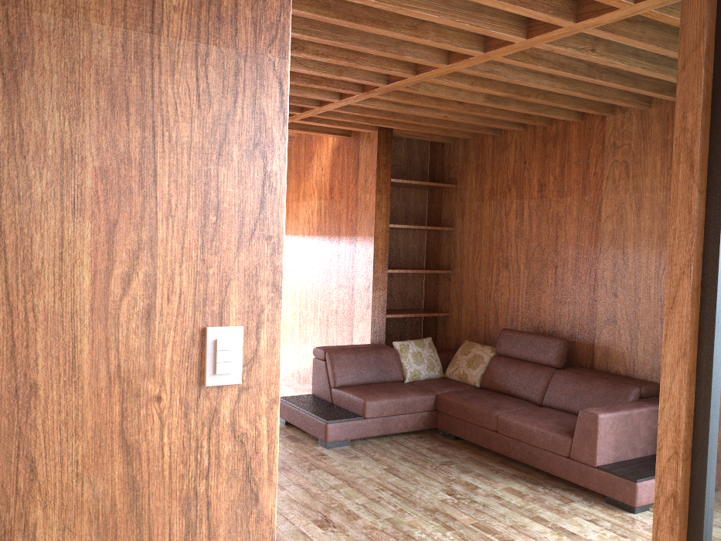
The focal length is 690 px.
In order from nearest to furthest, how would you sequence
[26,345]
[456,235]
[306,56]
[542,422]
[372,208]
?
[26,345], [306,56], [542,422], [372,208], [456,235]

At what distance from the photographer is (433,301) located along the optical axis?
6313 millimetres

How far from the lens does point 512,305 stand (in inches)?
214

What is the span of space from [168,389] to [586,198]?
13.2 feet

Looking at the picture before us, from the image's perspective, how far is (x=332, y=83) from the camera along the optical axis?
4.13 m

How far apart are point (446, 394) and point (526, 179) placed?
178cm

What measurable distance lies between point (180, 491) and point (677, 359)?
179 centimetres

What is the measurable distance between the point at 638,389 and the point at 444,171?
276cm

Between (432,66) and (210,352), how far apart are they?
2.53 m

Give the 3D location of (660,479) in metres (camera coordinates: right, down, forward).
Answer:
(1.08, 0.75, 2.46)

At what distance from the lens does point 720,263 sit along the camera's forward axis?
2352 millimetres

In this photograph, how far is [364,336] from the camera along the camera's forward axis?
18.9ft

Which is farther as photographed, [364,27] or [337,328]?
[337,328]

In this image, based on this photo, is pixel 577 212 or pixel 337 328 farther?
pixel 337 328

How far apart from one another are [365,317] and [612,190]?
220 cm

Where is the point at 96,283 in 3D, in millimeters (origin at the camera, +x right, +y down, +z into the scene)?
(-511, 25, 1325)

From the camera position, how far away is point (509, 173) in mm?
5490

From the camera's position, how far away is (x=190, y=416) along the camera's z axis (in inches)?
56.5

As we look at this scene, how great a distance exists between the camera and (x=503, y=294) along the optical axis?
5533 mm

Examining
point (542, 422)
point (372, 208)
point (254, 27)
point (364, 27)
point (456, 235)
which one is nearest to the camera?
point (254, 27)

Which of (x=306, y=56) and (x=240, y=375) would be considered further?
(x=306, y=56)

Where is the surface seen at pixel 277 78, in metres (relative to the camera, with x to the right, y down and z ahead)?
(-0.18, -0.42, 1.50)

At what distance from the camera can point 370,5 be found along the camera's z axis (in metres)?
2.69
